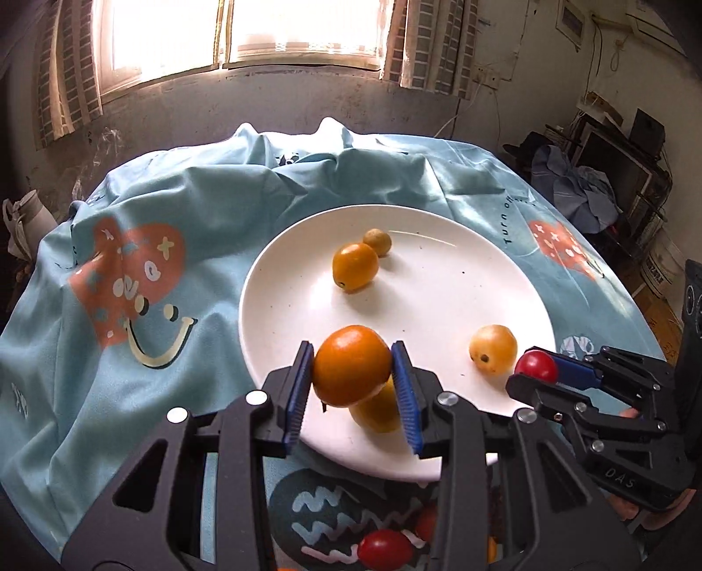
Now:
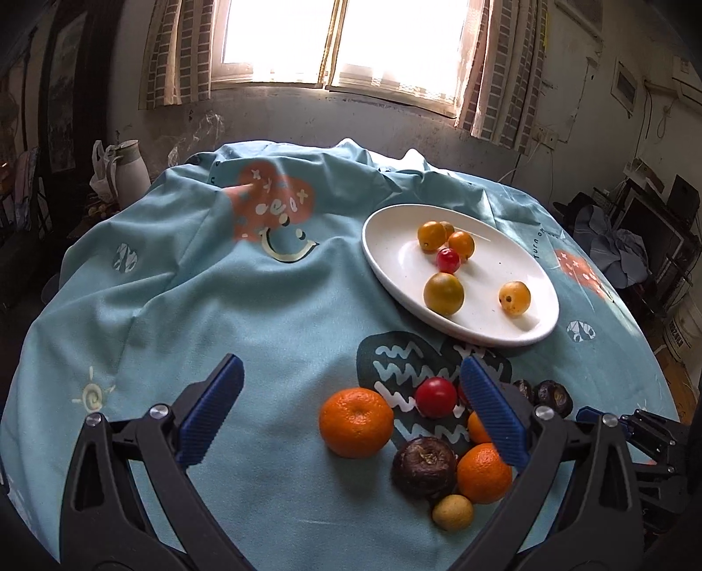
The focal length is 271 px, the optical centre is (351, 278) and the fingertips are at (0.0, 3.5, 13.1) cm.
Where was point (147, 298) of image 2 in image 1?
[48, 458]
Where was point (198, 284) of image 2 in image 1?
[74, 440]
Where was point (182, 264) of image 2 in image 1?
[56, 410]
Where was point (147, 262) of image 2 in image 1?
[33, 408]
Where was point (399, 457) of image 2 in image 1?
out of view
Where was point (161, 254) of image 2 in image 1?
[39, 397]
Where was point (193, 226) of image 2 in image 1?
[50, 352]
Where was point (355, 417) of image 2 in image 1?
out of view
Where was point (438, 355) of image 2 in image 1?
[382, 500]
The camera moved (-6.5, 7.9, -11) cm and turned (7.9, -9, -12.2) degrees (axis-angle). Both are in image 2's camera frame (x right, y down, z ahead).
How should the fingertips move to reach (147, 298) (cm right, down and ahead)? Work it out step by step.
In image 1: (48, 458)
Lens distortion: too large to triangulate
Depth ≈ 18.9 cm
Right of the camera ≈ -18.1 cm
Down from the camera ≈ 1.7 cm
From the fingertips = (right, down, depth) − fingertips = (-18.1, 1.7, 18.9) − (0.0, 3.5, 13.1) = (-18.1, -1.8, 5.8) cm
Is that point where the fingertips would close? no
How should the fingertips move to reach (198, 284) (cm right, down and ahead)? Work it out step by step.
In image 1: (74, 440)
Lens distortion: too large to triangulate
Depth ≈ 20.6 cm
Right of the camera ≈ -13.1 cm
Down from the camera ≈ 0.5 cm
From the fingertips = (right, down, depth) − fingertips = (-13.1, 0.5, 20.6) − (0.0, 3.5, 13.1) = (-13.1, -3.0, 7.5) cm
Is that point where the fingertips would close? no
